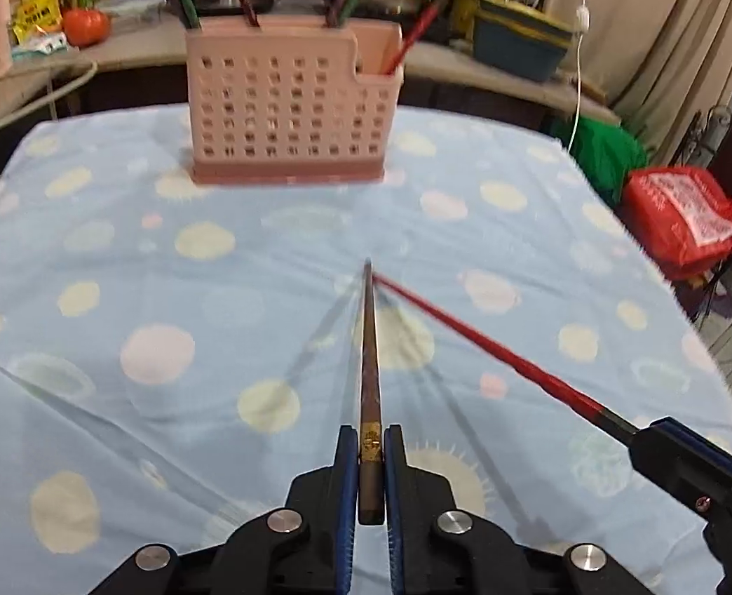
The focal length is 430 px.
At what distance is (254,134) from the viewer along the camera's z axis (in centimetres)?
34.6

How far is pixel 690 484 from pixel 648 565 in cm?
15.0

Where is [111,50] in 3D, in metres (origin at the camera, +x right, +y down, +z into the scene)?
(-0.449, -0.446, 0.578)

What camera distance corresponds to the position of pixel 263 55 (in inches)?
11.60

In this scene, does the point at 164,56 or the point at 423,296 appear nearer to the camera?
the point at 423,296

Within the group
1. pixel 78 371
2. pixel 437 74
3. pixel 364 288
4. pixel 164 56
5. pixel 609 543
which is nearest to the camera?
pixel 609 543

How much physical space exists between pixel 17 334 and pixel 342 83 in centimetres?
31.7

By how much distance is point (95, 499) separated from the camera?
6.87 inches

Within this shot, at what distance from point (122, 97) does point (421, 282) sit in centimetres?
71.8

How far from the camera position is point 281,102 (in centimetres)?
32.9

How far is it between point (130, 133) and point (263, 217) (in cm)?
24.5

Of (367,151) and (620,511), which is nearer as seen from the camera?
(620,511)

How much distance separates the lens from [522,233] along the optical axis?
1.271 ft

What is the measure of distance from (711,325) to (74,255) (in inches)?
90.33

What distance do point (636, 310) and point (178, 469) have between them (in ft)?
1.279

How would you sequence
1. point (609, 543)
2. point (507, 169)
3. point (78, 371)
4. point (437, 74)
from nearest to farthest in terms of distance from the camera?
point (609, 543) < point (78, 371) < point (507, 169) < point (437, 74)

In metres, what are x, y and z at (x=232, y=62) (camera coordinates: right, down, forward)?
(-0.106, -0.189, 0.298)

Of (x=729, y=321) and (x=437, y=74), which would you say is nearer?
(x=437, y=74)

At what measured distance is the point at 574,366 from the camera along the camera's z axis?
28.7 centimetres

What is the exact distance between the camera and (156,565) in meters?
0.061

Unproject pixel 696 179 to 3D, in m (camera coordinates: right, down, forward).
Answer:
(0.969, -0.368, 0.964)

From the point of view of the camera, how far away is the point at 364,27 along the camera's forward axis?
1.126 ft

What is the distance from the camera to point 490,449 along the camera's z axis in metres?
0.234
